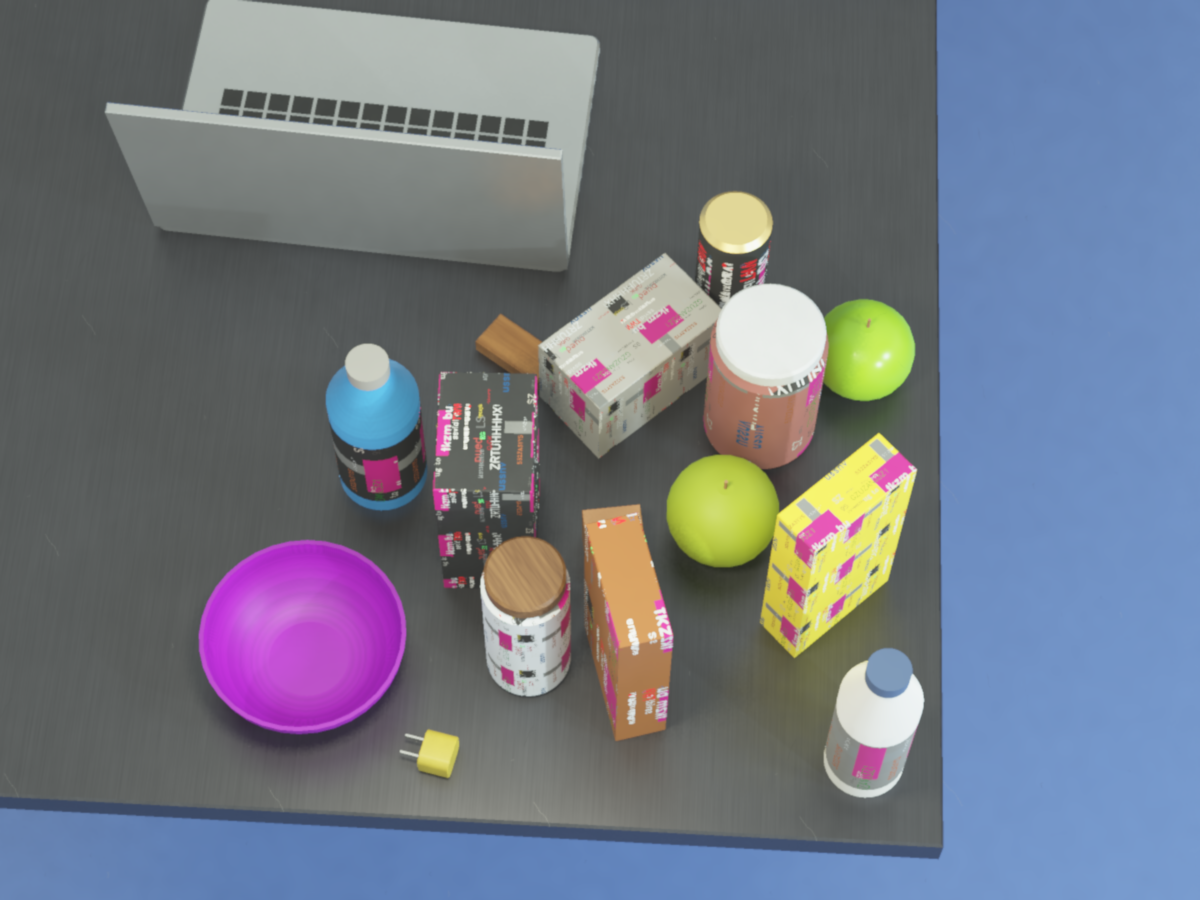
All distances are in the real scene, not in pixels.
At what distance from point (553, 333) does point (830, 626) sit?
1.045 feet

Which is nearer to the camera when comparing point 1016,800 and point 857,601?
point 857,601

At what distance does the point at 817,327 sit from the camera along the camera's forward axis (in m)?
1.800

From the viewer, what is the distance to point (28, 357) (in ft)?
6.387

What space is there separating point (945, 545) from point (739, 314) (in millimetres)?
911

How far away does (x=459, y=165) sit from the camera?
1.816 meters

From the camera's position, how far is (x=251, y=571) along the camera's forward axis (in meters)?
1.825

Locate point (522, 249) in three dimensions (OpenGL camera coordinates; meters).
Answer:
(-0.059, 0.153, -1.949)

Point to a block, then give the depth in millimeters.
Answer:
[510, 347], 1936 millimeters

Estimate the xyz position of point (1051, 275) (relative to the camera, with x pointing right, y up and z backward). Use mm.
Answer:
(497, 192, -2805)

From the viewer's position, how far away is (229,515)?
1887 mm

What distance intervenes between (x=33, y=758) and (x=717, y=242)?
61.1 cm

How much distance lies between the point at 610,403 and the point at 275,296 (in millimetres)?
301

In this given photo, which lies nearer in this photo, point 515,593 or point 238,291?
point 515,593

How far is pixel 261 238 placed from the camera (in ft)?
6.532

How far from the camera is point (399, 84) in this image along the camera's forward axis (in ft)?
6.725

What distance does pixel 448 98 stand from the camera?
2044mm

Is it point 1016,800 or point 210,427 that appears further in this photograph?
point 1016,800
